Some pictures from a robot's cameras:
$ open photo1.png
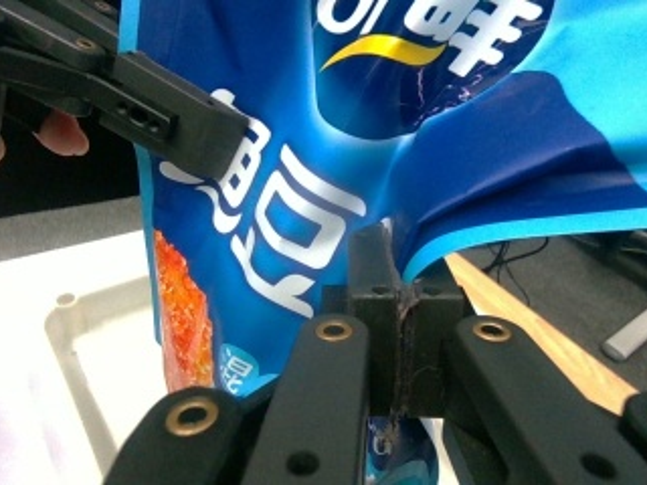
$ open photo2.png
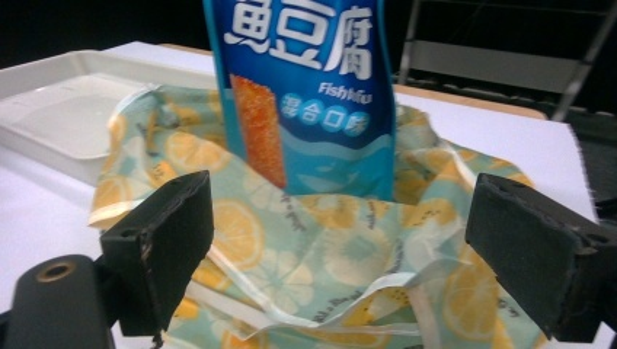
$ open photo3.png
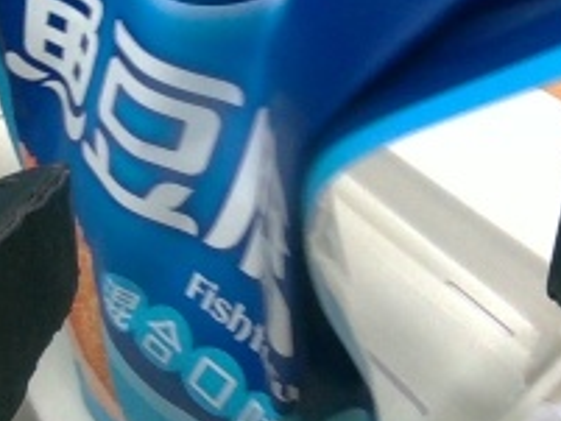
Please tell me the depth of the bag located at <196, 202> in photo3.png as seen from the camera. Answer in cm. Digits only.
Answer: 12.2
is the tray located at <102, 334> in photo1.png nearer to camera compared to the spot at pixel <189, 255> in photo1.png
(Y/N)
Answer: N
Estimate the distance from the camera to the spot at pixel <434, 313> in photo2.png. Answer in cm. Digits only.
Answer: 13.6
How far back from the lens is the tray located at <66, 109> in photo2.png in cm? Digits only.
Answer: 41.8
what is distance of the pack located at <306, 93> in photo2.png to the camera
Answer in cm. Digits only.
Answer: 19.3
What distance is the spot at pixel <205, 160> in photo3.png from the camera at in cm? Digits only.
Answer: 11.7
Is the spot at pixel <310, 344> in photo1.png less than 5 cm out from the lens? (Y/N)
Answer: N
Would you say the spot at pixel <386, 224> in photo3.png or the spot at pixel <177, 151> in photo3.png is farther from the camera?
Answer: spot at pixel <386, 224> in photo3.png
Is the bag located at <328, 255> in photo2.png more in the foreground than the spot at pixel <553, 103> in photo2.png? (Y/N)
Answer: Y
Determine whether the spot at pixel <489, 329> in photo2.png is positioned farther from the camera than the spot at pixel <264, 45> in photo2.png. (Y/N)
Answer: N
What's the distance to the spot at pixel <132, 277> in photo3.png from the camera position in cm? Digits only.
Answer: 13.8
